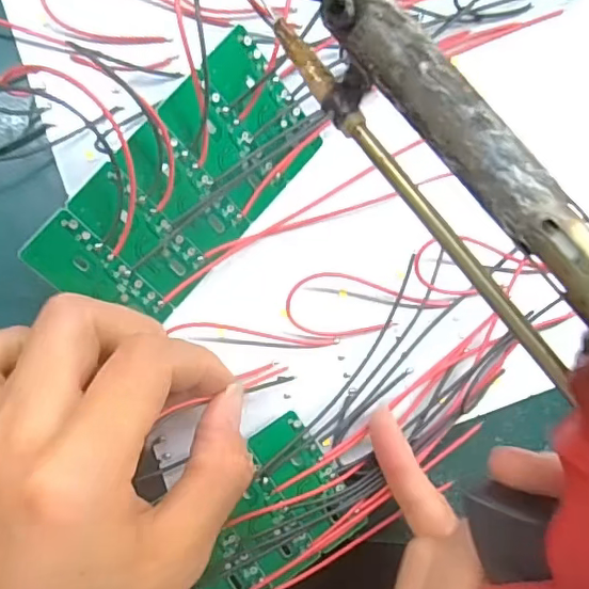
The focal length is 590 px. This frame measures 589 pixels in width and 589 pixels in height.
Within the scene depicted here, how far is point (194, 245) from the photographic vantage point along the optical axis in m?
0.206

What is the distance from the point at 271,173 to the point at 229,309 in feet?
0.163

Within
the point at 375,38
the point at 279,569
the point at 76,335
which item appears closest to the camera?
the point at 375,38

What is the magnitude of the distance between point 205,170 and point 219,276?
0.117 ft

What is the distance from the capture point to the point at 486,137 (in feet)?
0.381

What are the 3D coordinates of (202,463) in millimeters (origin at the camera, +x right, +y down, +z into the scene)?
(-27, 50, 169)

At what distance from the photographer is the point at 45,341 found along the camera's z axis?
0.527 feet

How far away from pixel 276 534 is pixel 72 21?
0.612 ft

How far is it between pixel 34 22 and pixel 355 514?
7.87 inches

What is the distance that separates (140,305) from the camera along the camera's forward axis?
20.0cm

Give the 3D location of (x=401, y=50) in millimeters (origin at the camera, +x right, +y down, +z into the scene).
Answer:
(21, -46, 122)

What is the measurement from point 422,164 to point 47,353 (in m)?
0.151

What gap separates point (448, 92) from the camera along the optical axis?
118 mm

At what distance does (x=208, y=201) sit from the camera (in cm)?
20.5

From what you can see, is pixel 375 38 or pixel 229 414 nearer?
pixel 375 38

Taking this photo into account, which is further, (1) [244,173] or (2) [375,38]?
(1) [244,173]

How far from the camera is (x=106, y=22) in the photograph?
0.217 metres

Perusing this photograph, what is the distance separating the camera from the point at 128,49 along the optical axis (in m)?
0.218

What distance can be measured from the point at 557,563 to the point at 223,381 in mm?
105

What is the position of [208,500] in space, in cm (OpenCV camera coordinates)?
(-2.5, 6.0, 16.5)

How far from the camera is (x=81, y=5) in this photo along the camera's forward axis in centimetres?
21.5

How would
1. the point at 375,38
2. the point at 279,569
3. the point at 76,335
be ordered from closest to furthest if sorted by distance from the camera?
the point at 375,38 → the point at 76,335 → the point at 279,569
